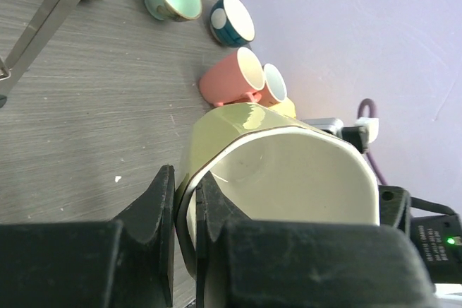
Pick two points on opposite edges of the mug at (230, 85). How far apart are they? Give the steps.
Actual size ≈ 11.8 cm
Endpoints: (208, 101), (261, 66)
Size in pixels = √((261 - 208)² + (101 - 66)²) = 64 px
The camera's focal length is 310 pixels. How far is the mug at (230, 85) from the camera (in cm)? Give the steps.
Distance from the camera = focal length × actual size / size in pixels = 310 × 11.8 / 64 = 57.2 cm
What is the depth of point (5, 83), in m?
0.27
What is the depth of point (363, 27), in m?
0.67
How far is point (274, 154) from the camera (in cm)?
17.2
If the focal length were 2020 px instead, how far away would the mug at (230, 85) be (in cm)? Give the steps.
Distance from the camera = focal length × actual size / size in pixels = 2020 × 11.8 / 64 = 372.4 cm
